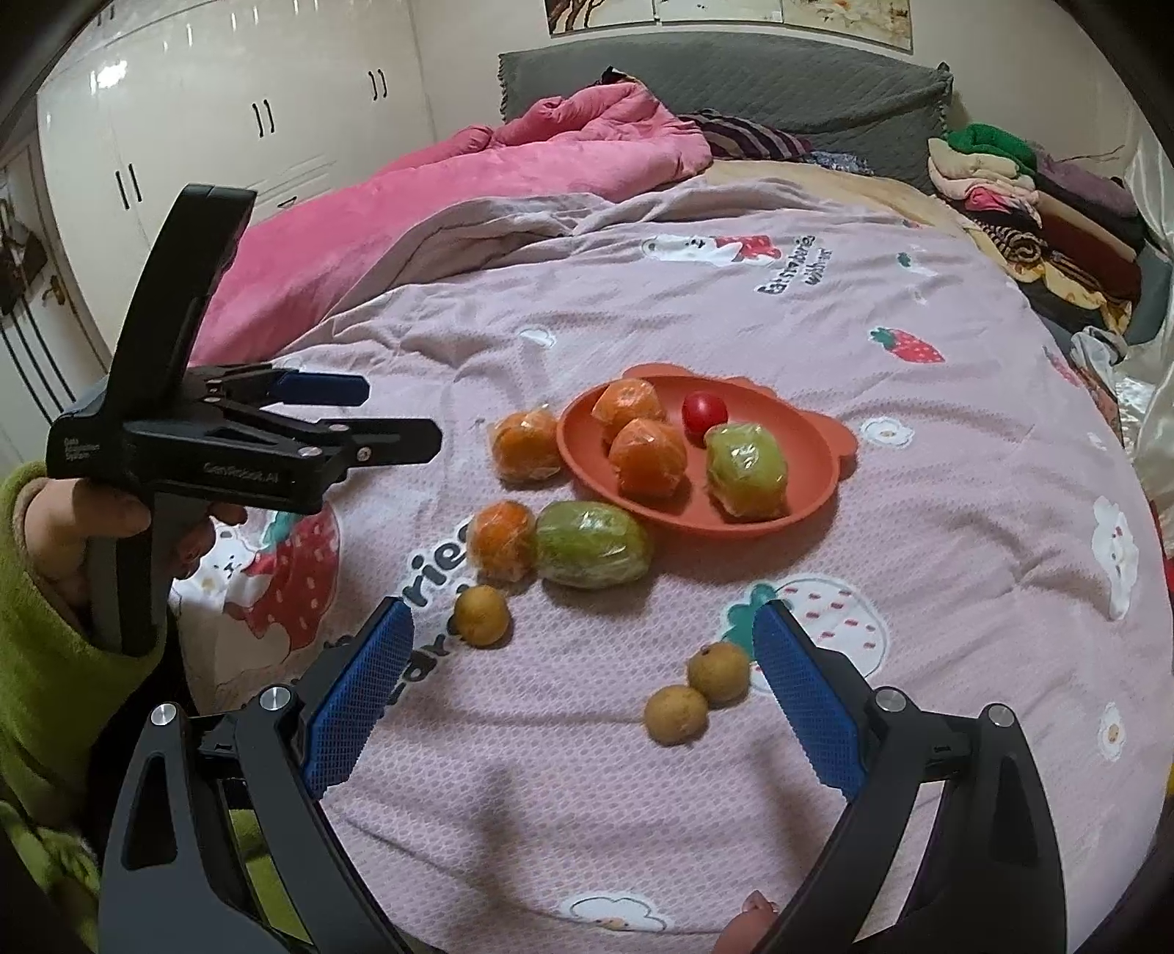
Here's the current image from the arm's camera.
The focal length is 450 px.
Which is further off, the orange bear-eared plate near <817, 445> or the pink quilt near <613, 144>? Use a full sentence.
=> When the orange bear-eared plate near <817, 445> and the pink quilt near <613, 144> are compared by camera distance, the farther is the pink quilt.
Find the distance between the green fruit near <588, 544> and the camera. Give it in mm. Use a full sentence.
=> The z-distance from the camera to the green fruit near <588, 544> is 186 mm.
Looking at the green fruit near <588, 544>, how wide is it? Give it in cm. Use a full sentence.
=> A grasp on the green fruit near <588, 544> requires a jaw opening of about 5.0 cm.
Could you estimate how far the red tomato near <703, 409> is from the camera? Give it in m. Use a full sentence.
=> From where the picture was taken, the red tomato near <703, 409> is about 0.258 m away.
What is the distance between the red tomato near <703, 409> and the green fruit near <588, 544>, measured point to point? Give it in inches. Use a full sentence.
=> Between the red tomato near <703, 409> and the green fruit near <588, 544>, the distance is 4.8 in.
